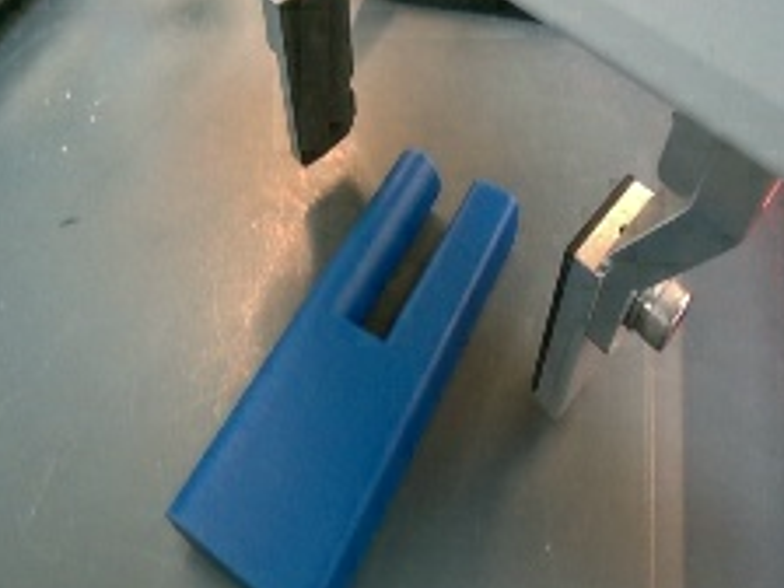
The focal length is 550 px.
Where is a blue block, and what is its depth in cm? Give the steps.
Position in the image: (295, 484)
Opposite edges: (274, 350), (424, 425)
Apparent size = sqrt((424 - 274)^2 + (425 - 350)^2) = 168 px
Actual size ≈ 3.8 cm
Depth = focal length * actual size / apparent size = 550 * 3.8 / 168 = 12.4 cm
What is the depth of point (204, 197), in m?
0.175
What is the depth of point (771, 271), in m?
0.156
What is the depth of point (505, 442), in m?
0.134
